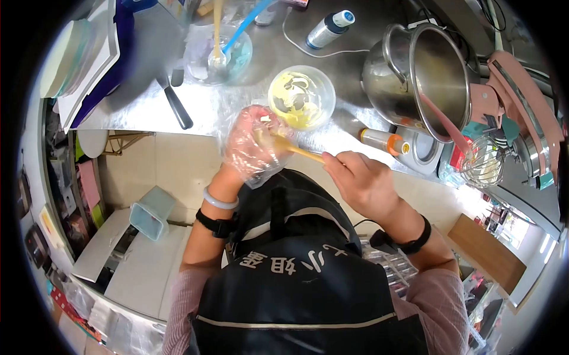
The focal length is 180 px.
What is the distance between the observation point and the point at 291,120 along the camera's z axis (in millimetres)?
343

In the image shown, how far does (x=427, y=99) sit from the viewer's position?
0.28 meters

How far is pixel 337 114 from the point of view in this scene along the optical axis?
40.4cm

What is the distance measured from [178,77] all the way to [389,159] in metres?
0.59

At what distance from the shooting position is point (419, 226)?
23.5 cm

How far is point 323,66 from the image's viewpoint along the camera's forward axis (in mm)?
355

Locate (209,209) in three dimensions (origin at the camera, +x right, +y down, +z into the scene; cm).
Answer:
(-14.6, 4.6, 28.3)

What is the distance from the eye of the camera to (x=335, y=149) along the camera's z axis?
16.93 inches

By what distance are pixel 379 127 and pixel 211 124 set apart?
1.379ft

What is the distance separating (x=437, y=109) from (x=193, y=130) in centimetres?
51.5

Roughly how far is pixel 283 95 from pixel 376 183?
0.876 ft

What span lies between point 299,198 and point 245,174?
19.5cm

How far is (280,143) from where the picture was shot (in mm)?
271

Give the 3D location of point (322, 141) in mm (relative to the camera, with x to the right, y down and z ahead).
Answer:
(64, -97, 417)

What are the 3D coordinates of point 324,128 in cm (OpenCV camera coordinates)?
(6.9, -12.5, 40.9)

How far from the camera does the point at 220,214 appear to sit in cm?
28.7

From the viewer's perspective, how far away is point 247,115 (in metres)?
0.22

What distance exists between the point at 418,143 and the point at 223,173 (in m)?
0.53
